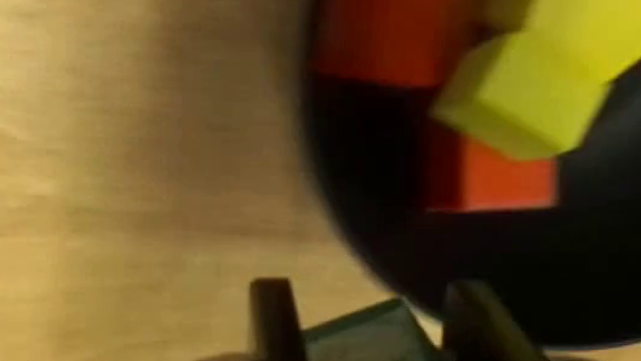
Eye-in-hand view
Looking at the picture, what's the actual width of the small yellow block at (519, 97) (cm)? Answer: approximately 3.5 centimeters
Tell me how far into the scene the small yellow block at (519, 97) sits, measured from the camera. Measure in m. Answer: approximately 0.212 meters
